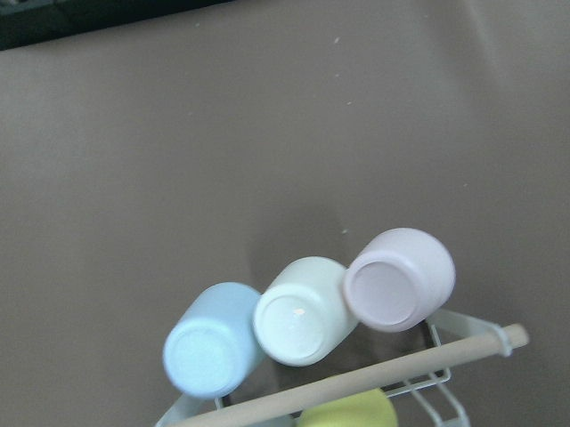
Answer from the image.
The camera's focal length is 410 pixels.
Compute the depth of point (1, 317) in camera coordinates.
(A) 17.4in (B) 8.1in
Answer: (A)
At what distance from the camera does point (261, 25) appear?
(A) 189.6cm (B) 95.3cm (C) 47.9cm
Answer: (C)
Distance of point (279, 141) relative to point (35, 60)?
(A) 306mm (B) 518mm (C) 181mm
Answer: (A)
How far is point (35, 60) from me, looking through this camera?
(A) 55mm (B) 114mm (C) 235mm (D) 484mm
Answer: (D)
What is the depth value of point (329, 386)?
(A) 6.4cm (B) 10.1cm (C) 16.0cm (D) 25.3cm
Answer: (D)
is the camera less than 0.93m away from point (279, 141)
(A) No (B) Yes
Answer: (B)
